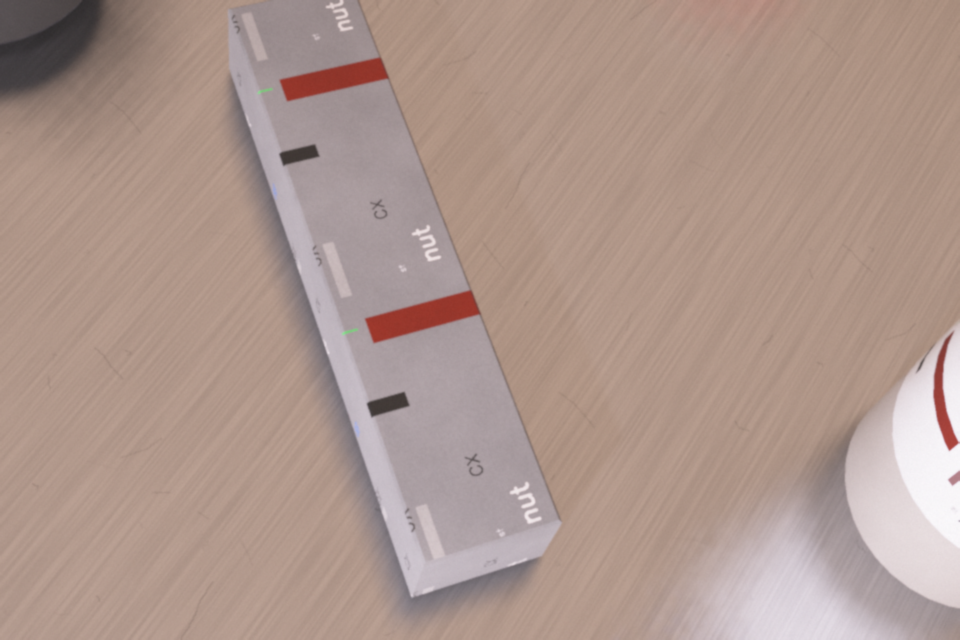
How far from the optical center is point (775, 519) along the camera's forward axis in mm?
475

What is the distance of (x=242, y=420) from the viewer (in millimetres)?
465

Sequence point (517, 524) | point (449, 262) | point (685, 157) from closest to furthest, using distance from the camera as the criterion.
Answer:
point (517, 524)
point (449, 262)
point (685, 157)

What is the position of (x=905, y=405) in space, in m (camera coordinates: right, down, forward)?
(0.122, 0.025, 0.442)

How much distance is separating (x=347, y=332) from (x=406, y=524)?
5.9 cm

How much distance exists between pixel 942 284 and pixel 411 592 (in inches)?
8.30

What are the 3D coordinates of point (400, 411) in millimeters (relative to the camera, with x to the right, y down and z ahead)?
(-22, 26, 436)

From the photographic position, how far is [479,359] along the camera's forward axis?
17.56 inches

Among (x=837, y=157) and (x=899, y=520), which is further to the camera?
(x=837, y=157)

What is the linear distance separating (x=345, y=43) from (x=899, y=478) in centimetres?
21.5

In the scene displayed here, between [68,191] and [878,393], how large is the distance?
0.878ft

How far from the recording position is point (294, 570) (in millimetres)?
448

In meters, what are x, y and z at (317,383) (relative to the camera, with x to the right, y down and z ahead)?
(-0.050, 0.020, 0.474)

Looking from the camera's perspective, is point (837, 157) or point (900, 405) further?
point (837, 157)

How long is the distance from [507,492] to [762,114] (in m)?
0.186

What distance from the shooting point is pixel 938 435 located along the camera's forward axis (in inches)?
16.51

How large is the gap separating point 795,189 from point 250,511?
216 millimetres

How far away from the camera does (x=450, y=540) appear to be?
42.2 centimetres

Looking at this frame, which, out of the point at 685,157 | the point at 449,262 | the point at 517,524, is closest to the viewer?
the point at 517,524

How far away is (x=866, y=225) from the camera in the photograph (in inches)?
20.68

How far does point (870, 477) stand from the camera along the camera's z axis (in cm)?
46.4

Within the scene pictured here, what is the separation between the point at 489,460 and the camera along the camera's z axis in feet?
1.422
